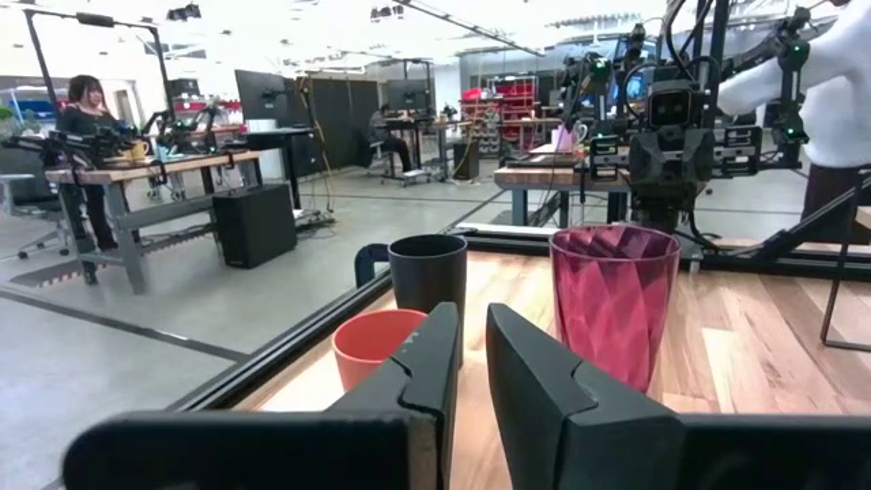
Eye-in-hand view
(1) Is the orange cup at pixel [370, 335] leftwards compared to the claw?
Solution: yes
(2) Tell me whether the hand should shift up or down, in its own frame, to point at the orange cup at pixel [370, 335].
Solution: down
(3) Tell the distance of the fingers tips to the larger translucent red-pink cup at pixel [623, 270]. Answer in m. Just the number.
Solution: 0.201
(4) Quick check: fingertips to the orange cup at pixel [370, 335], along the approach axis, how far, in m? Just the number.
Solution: 0.206
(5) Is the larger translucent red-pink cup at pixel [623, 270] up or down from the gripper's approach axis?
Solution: down
